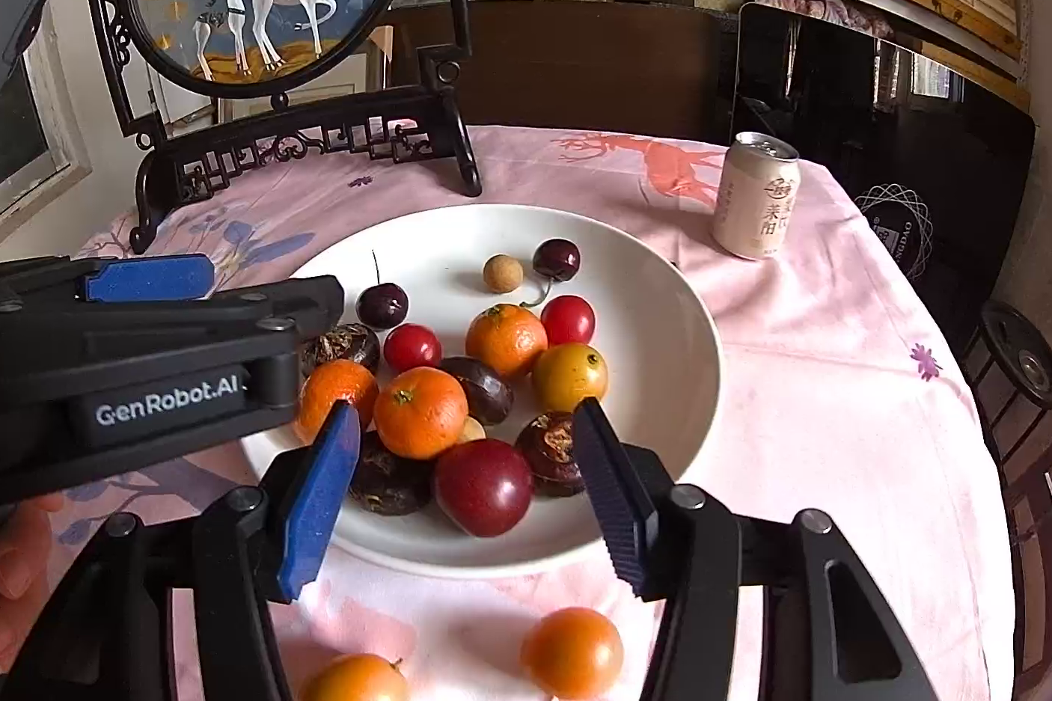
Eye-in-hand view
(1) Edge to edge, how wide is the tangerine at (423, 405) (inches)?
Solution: Approximately 1.5 in.
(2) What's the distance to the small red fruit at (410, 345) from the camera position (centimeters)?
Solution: It's 22.2 cm away.
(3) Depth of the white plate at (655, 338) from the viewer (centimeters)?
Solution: It's 24.6 cm away.
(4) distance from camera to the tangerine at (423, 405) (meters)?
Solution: It's roughly 0.172 m from the lens.
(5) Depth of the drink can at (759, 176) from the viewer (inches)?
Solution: That's 11.0 in.
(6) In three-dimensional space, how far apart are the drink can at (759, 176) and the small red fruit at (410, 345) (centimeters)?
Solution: The distance is about 26.9 cm.
